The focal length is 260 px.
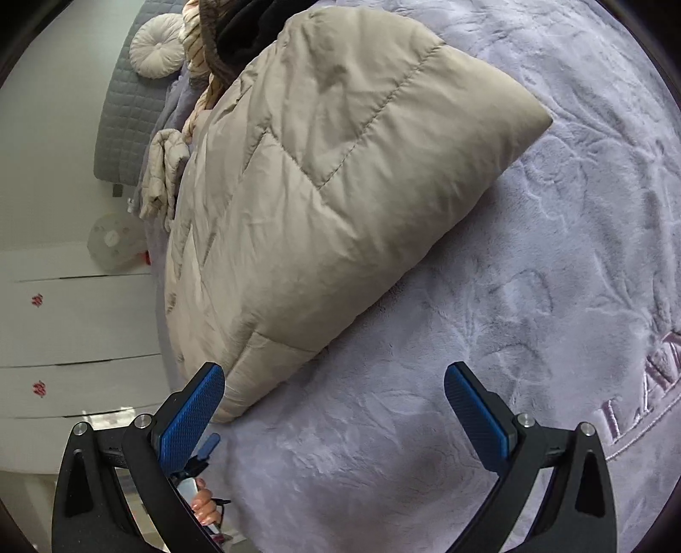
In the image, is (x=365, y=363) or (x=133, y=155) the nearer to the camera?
(x=365, y=363)

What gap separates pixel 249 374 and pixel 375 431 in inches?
3.96

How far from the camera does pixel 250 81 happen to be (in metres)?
0.132

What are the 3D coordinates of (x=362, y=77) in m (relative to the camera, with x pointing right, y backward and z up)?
(0.011, -0.077, 0.083)

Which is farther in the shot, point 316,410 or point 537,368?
point 316,410

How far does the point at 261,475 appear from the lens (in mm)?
321

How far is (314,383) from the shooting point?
21.5 cm

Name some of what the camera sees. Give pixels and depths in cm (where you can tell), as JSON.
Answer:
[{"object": "bedspread", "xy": [510, 340], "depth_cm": 10.2}, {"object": "grey headboard", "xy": [127, 106]}]

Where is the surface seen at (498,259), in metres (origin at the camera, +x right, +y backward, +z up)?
(0.076, -0.104, 0.014)

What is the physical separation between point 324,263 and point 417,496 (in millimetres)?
172

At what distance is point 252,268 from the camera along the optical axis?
0.125 m

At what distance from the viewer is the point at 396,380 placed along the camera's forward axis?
152 millimetres

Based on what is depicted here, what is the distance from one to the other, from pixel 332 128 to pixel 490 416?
120mm

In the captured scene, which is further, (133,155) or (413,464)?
(133,155)

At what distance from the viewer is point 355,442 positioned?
0.181m

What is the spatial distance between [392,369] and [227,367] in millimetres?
126

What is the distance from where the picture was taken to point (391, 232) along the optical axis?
3.53 inches

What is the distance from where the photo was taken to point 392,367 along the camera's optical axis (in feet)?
0.507
